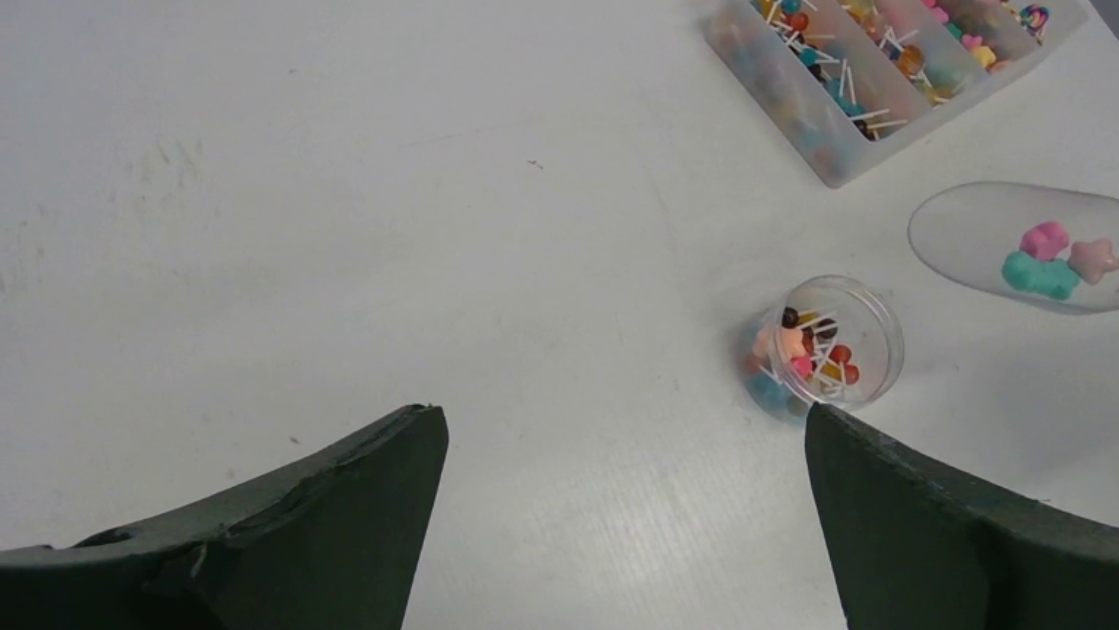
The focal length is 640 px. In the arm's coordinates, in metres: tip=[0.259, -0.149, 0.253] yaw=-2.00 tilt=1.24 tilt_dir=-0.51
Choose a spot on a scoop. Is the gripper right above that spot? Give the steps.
Scoop: pixel (1064, 250)
Where the gripper would land: (532, 512)
Error right in the picture ≈ 0.239 m
Error up in the picture ≈ 0.118 m
Picture right, in the arm's axes = (cos(yaw), sin(yaw)) = (cos(-2.00), sin(-2.00)) = (-0.416, -0.909)
Picture up, in the arm's axes = (-sin(yaw), cos(yaw)) = (0.909, -0.416)
Move = error right × picture right + error up × picture up = 0.239 × (-0.416, -0.909) + 0.118 × (0.909, -0.416) = (0.008, -0.266) m
Target = tip + move = (0.259, -0.149) + (0.008, -0.266) = (0.267, -0.415) m
Distance to move = √(0.008² + (-0.266)²) = 0.266 m
Lined up (within 0.02 m)? 0.266 ≥ 0.02, so no
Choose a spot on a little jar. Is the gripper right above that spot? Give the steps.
Little jar: pixel (823, 345)
Where the gripper would land: (532, 512)
Error right in the picture ≈ 0.177 m
Error up in the picture ≈ 0.108 m
Picture right, in the arm's axes = (cos(yaw), sin(yaw)) = (cos(-2.00), sin(-2.00)) = (-0.416, -0.909)
Picture up, in the arm's axes = (-sin(yaw), cos(yaw)) = (0.909, -0.416)
Move = error right × picture right + error up × picture up = 0.177 × (-0.416, -0.909) + 0.108 × (0.909, -0.416) = (0.025, -0.206) m
Target = tip + move = (0.259, -0.149) + (0.025, -0.206) = (0.284, -0.355) m
Distance to move = √(0.025² + (-0.206)²) = 0.208 m
Lined up (within 0.02 m)? 0.208 ≥ 0.02, so no
